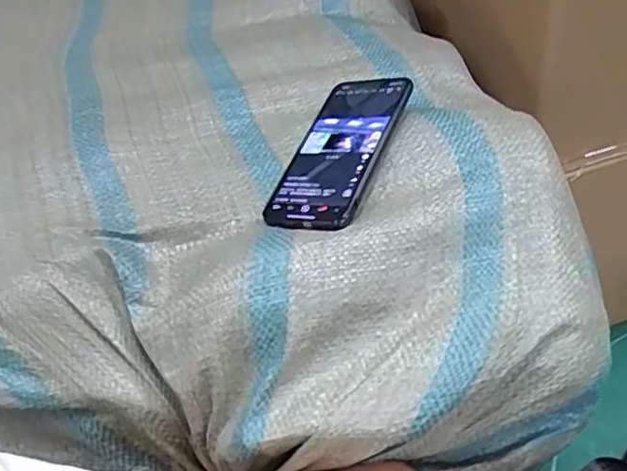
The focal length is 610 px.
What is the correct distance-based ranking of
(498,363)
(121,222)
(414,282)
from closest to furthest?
(498,363) < (414,282) < (121,222)

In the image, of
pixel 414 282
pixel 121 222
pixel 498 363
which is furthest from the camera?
pixel 121 222

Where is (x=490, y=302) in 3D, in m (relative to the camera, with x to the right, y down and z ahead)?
(0.116, 0.044, 0.395)

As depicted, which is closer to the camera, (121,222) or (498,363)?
(498,363)

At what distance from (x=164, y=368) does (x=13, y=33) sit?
1.646ft

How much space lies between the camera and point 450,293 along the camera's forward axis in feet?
1.345

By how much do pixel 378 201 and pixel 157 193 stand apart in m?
0.183

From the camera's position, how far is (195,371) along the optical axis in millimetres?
416

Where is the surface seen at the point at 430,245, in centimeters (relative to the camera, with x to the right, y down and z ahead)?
(8.1, 0.7, 41.9)

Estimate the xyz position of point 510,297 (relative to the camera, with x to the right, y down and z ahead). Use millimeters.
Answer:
(129, 41, 393)

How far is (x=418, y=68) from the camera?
21.75 inches

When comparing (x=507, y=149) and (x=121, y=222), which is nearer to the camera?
(x=507, y=149)

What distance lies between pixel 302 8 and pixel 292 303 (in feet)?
1.309

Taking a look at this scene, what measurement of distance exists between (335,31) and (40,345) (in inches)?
15.19

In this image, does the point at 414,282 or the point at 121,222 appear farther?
the point at 121,222

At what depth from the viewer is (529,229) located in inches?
16.35

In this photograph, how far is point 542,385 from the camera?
0.390 metres

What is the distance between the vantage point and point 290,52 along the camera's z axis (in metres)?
0.584

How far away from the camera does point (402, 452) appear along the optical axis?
41.0cm

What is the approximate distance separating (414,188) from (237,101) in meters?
0.199

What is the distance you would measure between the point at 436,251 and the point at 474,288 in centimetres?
3.6

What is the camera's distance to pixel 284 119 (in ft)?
1.749

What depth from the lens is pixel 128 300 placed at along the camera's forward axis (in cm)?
45.4
